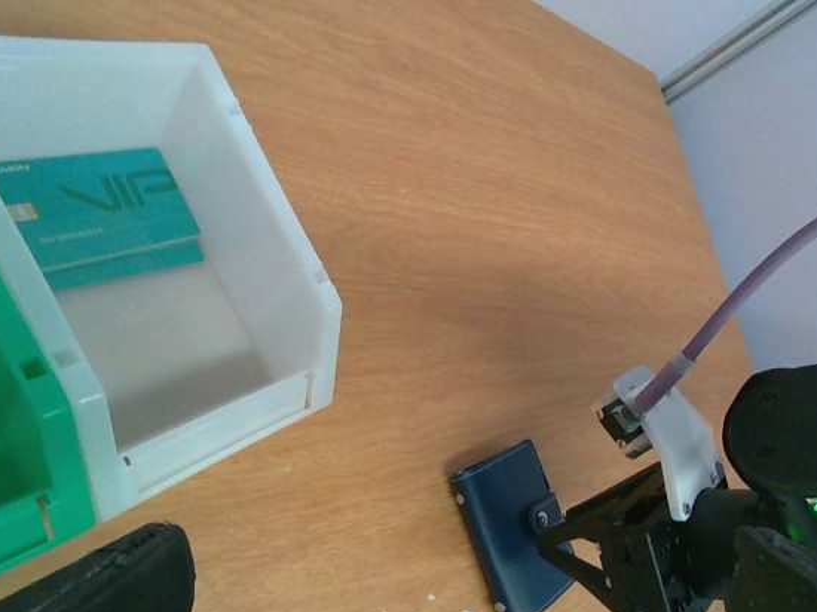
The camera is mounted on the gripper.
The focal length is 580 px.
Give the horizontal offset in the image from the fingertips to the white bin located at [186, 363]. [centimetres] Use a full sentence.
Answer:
To line the gripper up with the white bin located at [186, 363], it needs to move 14.3 centimetres to the left.
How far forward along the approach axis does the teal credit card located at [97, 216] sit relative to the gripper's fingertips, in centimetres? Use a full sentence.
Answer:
Counting only the direction the gripper points, the teal credit card located at [97, 216] is ahead of the jaw tips by 21.5 centimetres.
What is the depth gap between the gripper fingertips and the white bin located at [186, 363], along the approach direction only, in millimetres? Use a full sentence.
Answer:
In the pointing direction, the distance still to close between the jaws and the white bin located at [186, 363] is 196 millimetres.
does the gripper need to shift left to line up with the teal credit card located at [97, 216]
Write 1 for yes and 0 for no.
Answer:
1
